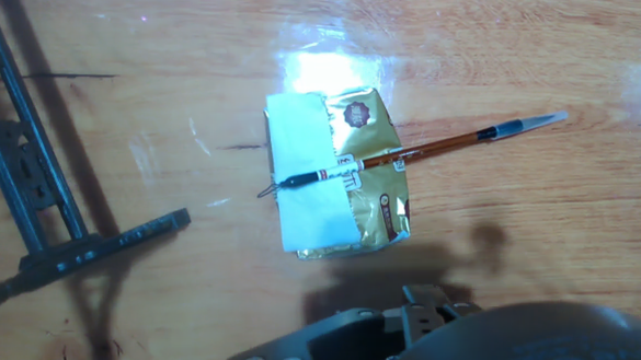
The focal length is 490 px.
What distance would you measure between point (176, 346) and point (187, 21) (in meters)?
0.276

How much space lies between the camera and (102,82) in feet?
1.386

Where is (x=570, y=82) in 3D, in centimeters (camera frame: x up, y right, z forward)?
(8.2, 20.9, 41.0)

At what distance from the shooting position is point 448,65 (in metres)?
0.412

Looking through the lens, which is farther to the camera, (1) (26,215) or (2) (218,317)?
(2) (218,317)

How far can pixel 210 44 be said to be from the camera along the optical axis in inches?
16.46

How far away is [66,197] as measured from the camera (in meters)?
0.353

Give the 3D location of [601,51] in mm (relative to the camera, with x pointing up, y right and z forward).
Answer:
(107, 234, 408)

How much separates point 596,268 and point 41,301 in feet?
1.561

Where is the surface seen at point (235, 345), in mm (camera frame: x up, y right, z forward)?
(-143, -74, 432)

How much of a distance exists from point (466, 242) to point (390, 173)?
0.103m

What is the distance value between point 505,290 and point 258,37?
30.0 centimetres

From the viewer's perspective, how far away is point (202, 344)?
432 mm

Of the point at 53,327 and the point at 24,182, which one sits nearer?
the point at 24,182

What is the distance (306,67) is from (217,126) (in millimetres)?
90

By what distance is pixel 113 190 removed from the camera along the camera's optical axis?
1.401 feet

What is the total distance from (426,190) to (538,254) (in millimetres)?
110

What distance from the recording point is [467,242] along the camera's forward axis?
16.51 inches

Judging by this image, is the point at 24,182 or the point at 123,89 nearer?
the point at 24,182

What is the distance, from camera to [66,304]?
1.422 feet

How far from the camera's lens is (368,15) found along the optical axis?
1.354 ft
